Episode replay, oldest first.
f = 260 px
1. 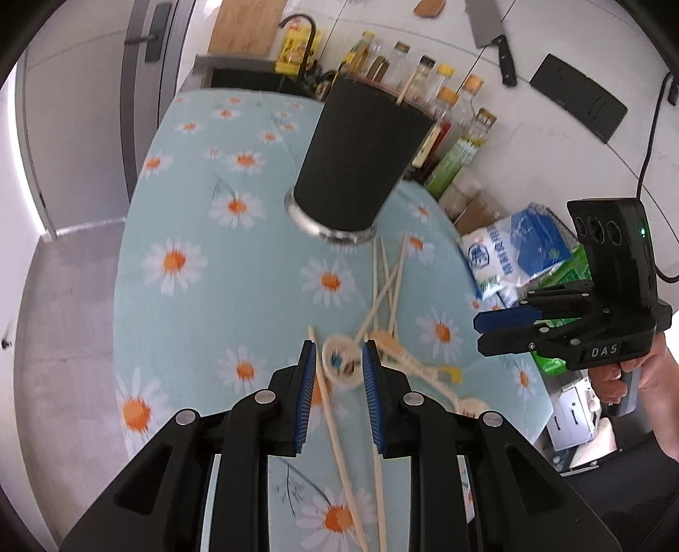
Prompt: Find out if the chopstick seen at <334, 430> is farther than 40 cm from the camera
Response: no

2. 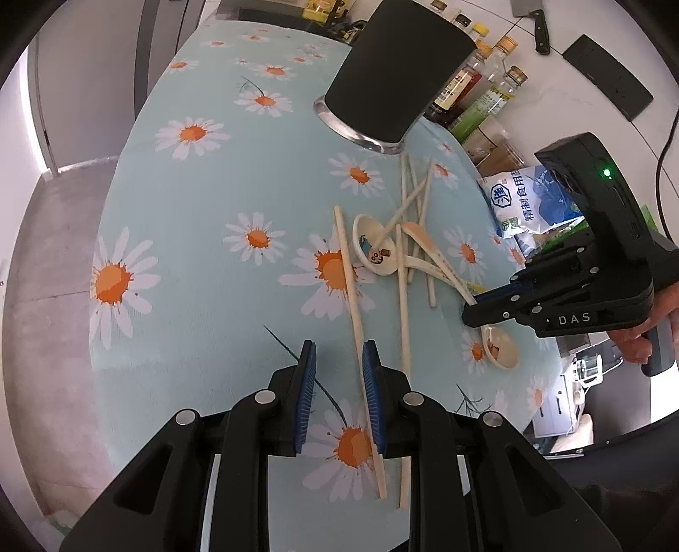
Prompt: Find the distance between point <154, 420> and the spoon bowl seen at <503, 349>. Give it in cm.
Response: 27.0

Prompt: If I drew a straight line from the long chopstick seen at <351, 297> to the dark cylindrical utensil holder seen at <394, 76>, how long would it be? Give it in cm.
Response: 20.2

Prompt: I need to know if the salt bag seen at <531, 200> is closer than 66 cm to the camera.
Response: yes

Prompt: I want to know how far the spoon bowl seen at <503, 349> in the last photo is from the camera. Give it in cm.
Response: 20.9

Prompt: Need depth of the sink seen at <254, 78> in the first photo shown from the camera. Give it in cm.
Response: 75.8

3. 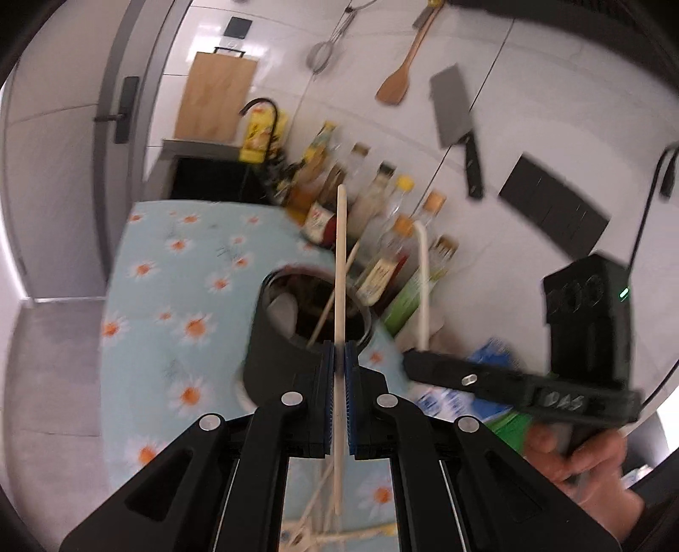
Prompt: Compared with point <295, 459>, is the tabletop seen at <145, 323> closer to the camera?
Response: no

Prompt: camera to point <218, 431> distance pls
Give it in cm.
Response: 6.2

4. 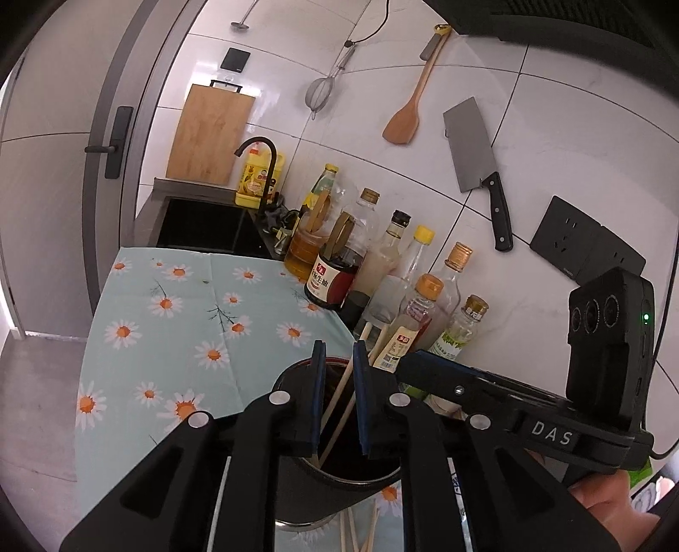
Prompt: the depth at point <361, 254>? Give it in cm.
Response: 50.7

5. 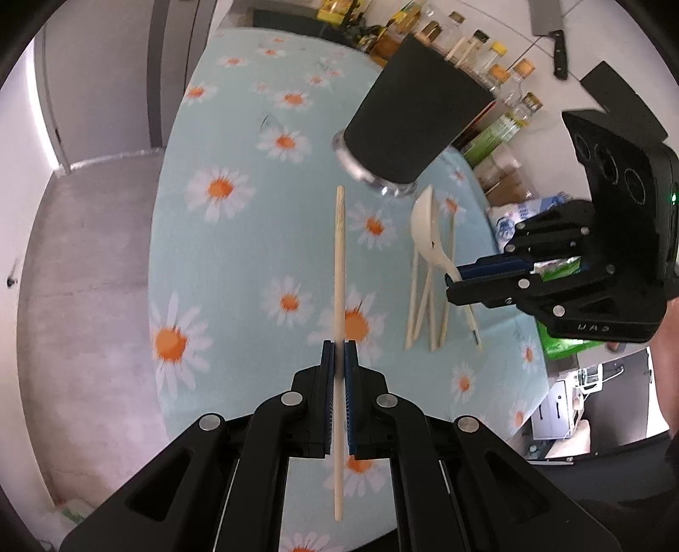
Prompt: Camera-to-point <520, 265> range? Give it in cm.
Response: 13.6

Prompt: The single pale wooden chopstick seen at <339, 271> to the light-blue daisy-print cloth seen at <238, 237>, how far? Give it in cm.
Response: 10.2

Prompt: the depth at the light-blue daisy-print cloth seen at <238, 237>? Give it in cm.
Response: 19.1

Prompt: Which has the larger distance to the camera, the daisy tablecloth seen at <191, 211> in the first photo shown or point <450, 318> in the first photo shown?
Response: point <450, 318> in the first photo shown

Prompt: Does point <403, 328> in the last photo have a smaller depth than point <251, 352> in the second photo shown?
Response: no

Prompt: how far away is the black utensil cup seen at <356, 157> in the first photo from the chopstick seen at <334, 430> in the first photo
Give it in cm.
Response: 22.4

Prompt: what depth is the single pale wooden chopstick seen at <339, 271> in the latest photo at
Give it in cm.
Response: 13.3

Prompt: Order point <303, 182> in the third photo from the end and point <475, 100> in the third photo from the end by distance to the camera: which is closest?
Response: point <475, 100> in the third photo from the end

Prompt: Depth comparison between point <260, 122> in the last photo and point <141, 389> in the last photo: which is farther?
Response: point <141, 389> in the last photo

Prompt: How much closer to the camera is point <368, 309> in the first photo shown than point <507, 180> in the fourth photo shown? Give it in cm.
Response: 8.1

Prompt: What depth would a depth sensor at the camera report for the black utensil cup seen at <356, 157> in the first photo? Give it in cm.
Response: 21.3

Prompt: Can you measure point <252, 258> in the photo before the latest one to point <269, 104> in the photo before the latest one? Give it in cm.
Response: 64.5

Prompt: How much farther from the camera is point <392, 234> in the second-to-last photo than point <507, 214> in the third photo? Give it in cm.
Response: 11.8

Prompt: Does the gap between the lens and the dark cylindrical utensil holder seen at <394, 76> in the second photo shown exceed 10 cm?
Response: yes

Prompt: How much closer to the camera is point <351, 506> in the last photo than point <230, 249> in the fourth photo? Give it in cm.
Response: 83.1

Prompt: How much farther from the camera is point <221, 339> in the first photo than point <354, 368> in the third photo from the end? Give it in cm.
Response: 8.3

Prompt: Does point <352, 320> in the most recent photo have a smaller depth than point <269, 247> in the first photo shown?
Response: yes

